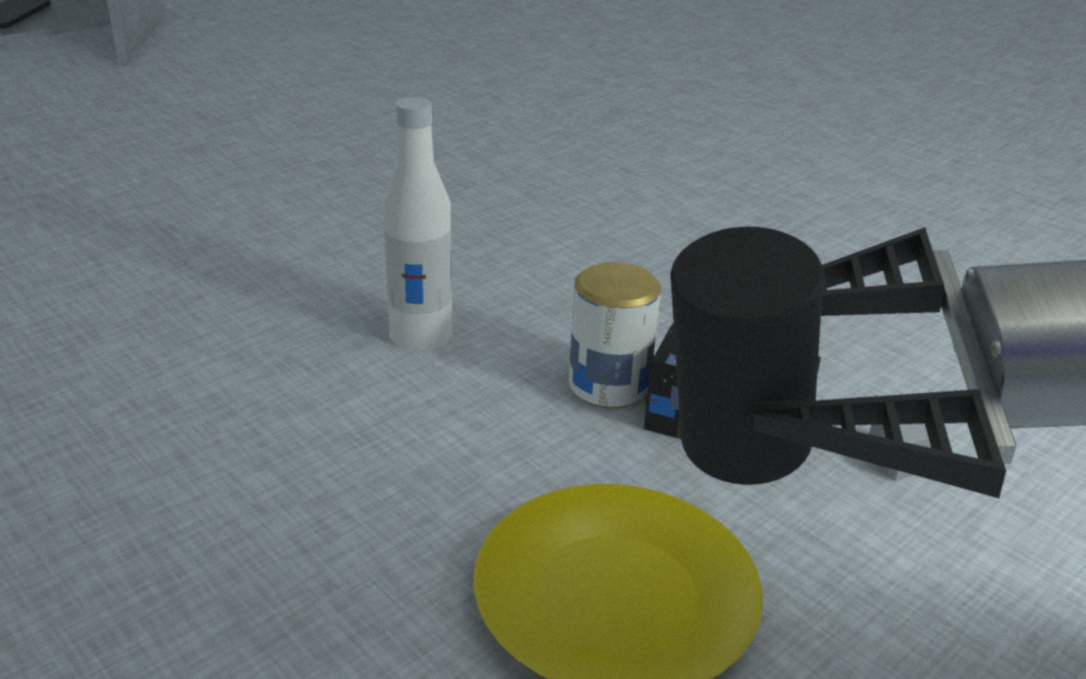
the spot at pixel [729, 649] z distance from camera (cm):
68.3
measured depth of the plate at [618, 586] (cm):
74.3
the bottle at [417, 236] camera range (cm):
92.8
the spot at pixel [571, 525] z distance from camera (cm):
78.7
